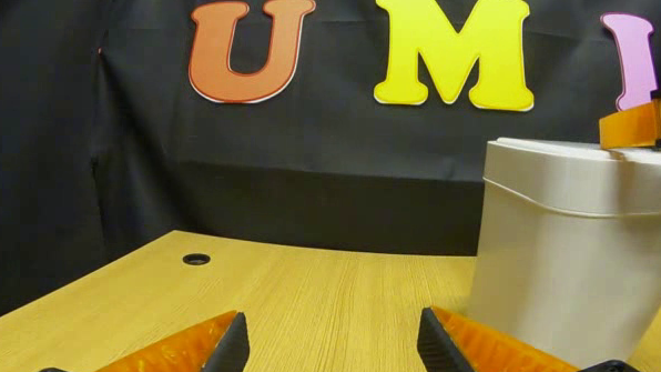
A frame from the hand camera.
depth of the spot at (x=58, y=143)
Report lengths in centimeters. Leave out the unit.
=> 60.8
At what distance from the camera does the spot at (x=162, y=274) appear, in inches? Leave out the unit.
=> 20.2
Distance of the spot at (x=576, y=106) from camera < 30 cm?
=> no
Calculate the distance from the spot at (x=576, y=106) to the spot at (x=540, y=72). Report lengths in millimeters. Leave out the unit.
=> 125
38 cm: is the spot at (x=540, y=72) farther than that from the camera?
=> yes
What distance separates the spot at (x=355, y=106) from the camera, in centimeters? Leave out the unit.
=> 70.7
